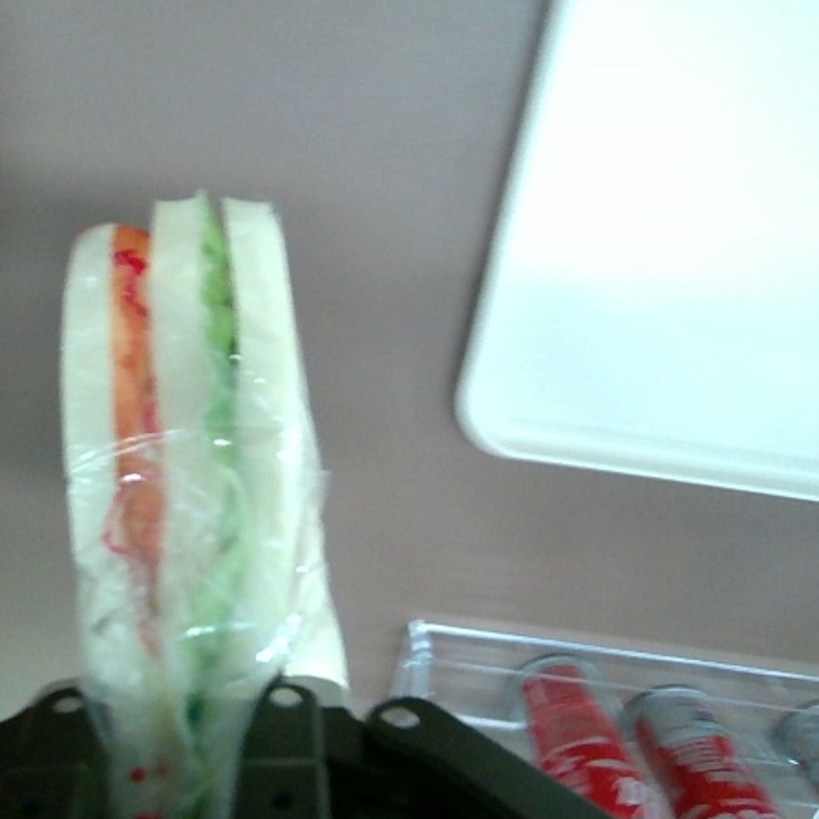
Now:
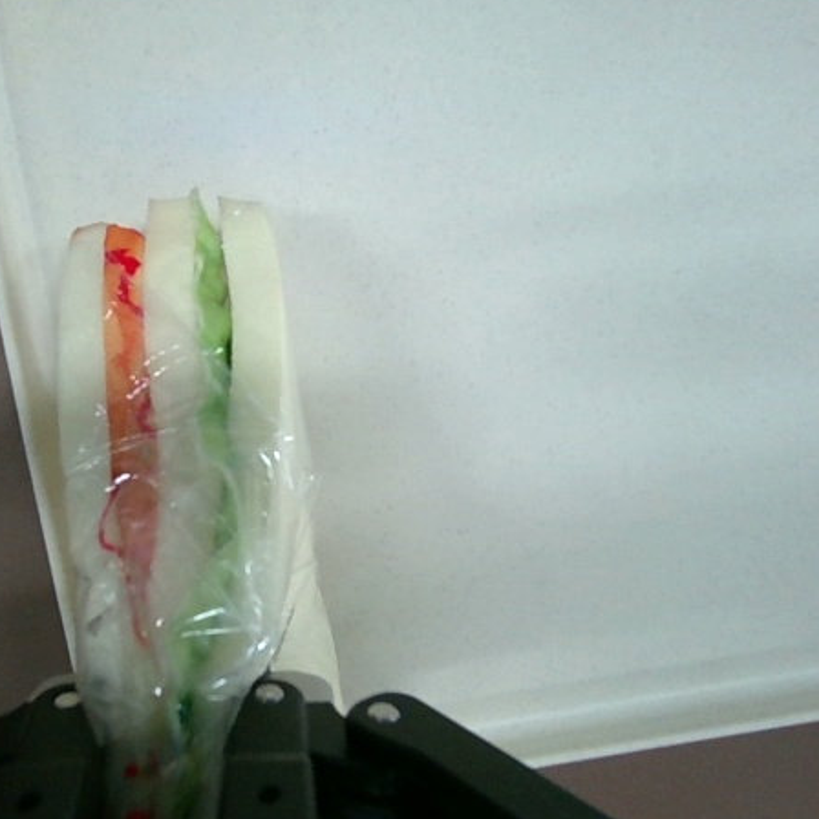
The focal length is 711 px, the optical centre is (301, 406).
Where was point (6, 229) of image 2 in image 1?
[537, 68]
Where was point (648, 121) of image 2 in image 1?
out of view
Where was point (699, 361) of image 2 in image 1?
out of view
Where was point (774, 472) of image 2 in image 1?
out of view
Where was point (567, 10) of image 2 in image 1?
out of view
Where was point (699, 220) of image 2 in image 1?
out of view
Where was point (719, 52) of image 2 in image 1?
out of view
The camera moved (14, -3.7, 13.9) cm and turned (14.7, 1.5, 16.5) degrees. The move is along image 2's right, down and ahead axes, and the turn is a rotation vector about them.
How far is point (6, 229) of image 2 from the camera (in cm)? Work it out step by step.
In image 1: (537, 68)
Lens distortion: small
With the camera's turn undone = (537, 68) rotated by (-14.7, -1.5, -16.5) degrees = (426, 227)
Shift in x = 426 - 6 = 420 px
Pixels from centre = 426 - 301 = 125 px
Depth = (focal length * move right - pixels from centre * move ahead) / shift = (711 * 14 - 125 * 13.9) / 420 = (9954 - 1737.5) / 420 = 8216.5 / 420 = 19.6 cm
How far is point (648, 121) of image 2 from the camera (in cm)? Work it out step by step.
In image 1: out of view, so can't triangulate
Estimated depth: about 20.1 cm
